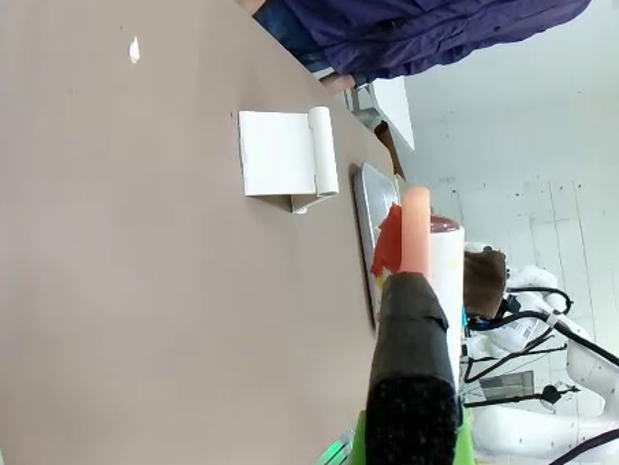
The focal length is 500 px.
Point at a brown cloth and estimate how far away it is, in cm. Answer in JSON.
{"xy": [485, 275], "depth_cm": 112.7}
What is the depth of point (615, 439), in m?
1.019
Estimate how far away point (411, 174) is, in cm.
422.8
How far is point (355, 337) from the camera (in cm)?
86.1
